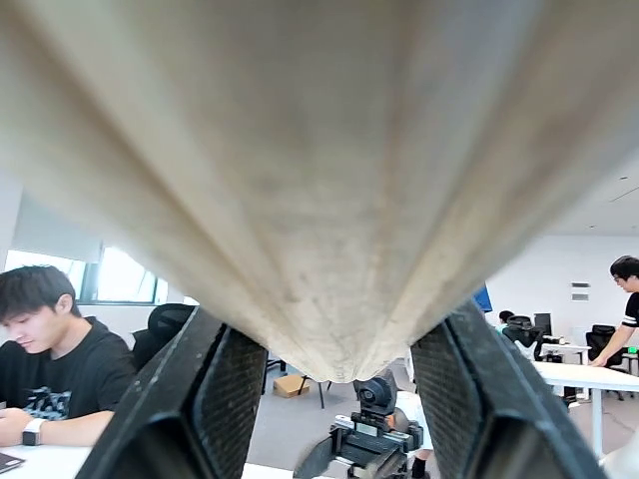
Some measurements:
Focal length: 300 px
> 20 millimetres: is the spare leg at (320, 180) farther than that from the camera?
yep
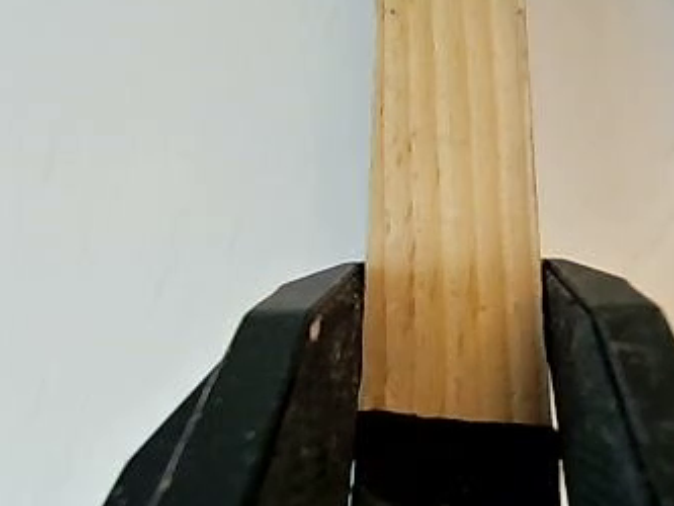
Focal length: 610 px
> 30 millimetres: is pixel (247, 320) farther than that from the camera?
yep
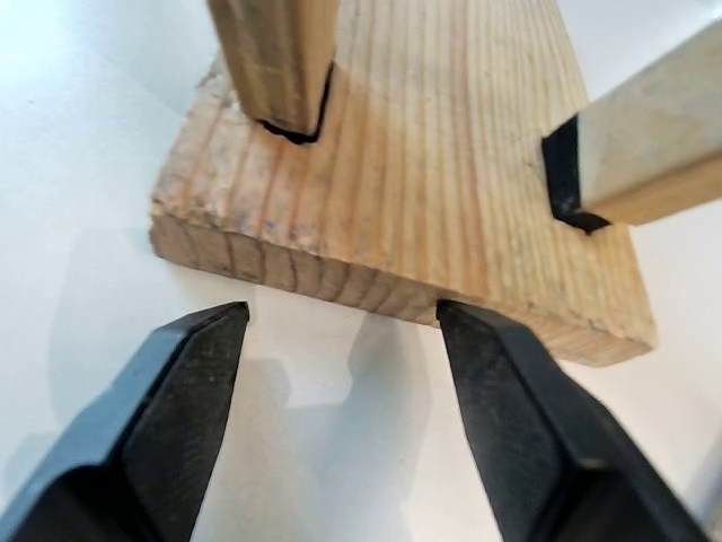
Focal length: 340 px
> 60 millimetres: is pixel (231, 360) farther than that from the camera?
yep
